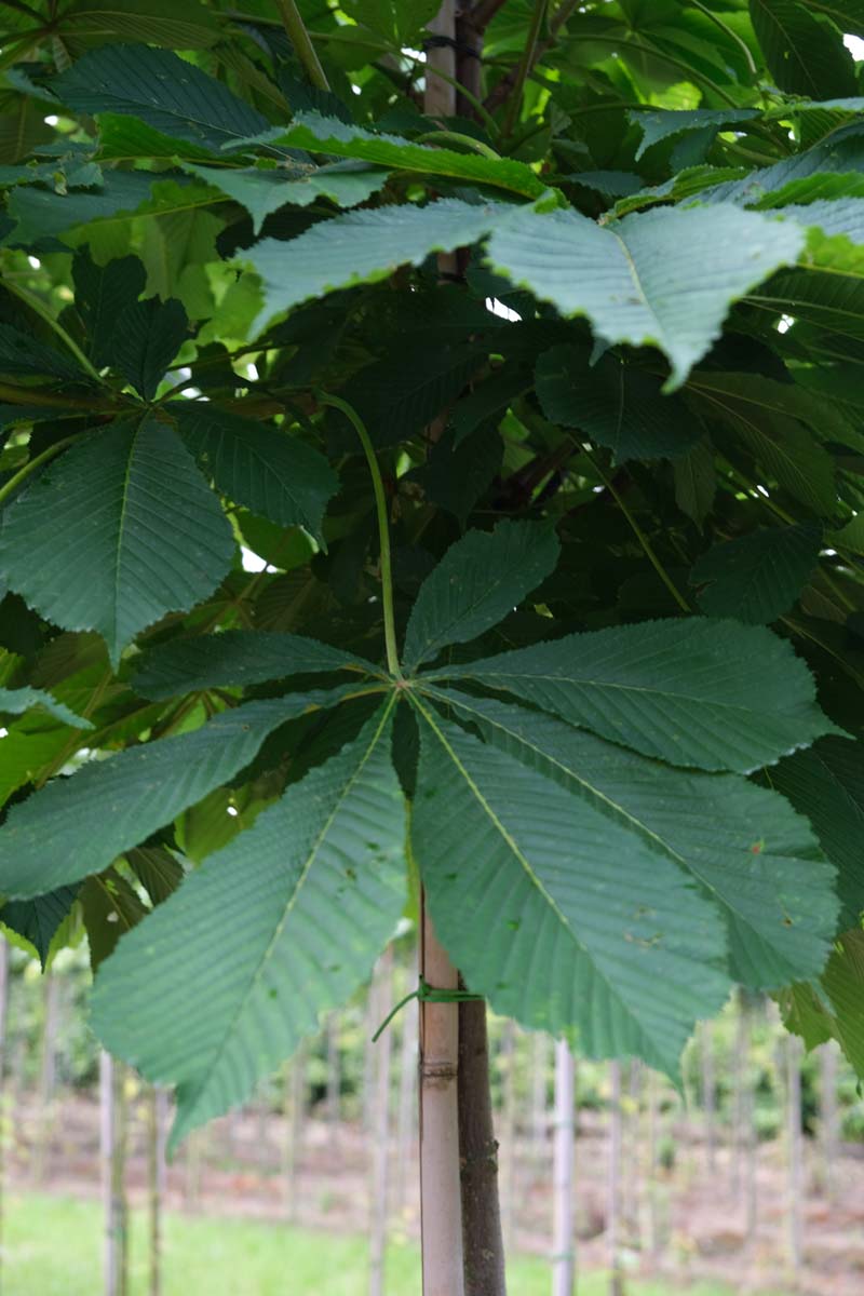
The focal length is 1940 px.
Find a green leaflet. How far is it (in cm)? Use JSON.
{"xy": [267, 937], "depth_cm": 74.7}
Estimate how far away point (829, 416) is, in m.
0.98
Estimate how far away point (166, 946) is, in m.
0.76
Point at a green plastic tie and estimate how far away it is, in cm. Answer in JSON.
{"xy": [427, 998], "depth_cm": 102.1}
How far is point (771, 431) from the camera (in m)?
1.01
